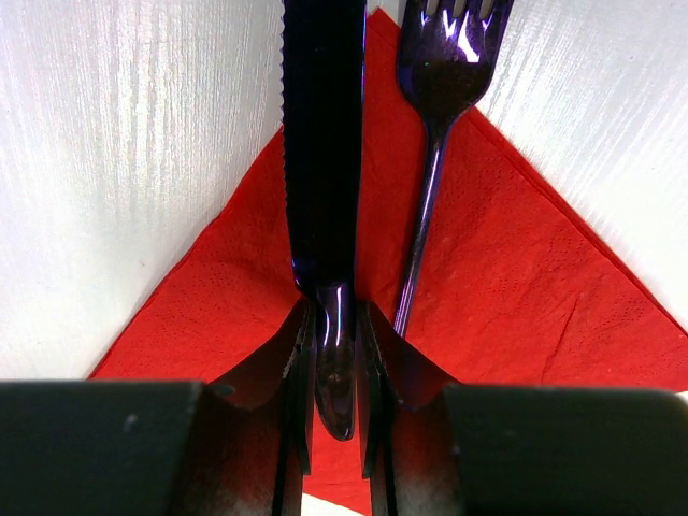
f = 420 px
the red napkin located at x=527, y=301 or the fork closer to end-of-arm tool:
the red napkin
